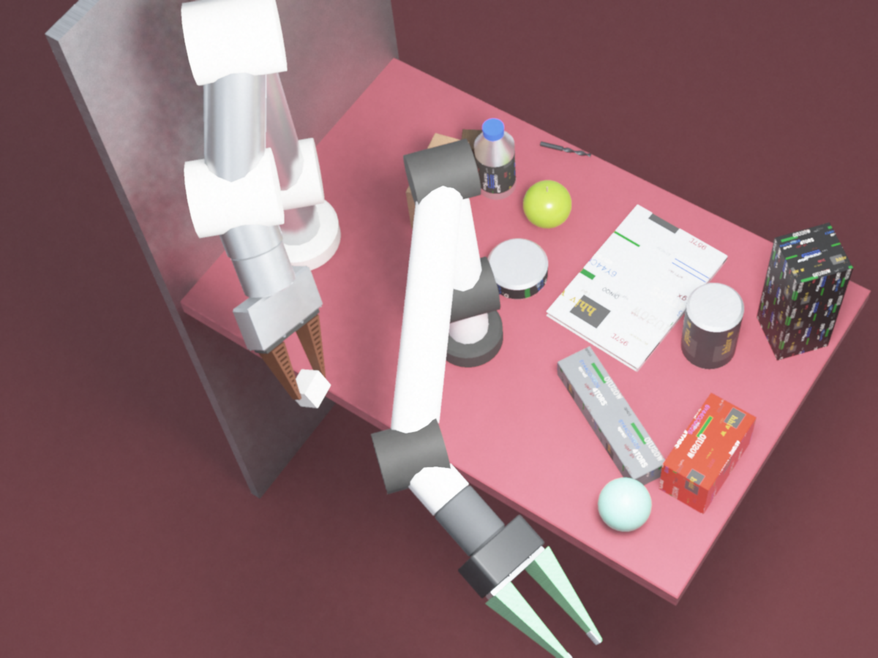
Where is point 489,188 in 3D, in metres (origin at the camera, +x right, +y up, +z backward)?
(0.072, 0.204, -2.097)

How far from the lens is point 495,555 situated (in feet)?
5.40

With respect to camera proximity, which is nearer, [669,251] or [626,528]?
[626,528]

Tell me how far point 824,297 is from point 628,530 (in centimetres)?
38.4

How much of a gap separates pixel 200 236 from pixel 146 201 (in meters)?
0.22

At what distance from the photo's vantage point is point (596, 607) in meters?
2.50

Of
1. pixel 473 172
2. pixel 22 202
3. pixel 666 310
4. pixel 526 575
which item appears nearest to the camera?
pixel 473 172

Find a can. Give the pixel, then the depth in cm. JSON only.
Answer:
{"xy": [519, 268], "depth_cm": 201.4}

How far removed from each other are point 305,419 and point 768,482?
0.84 m

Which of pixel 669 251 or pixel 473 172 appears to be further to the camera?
pixel 669 251

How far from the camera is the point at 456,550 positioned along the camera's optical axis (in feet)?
8.43

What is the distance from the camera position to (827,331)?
191.8 cm

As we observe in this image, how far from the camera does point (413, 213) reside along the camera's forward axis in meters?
2.06

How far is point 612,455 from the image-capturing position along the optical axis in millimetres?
1883

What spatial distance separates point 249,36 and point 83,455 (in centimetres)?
135.9

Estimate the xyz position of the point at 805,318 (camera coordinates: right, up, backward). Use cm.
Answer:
(47.3, 1.4, -186.8)

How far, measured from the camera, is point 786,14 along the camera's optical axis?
313.9cm

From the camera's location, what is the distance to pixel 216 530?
2.62 m
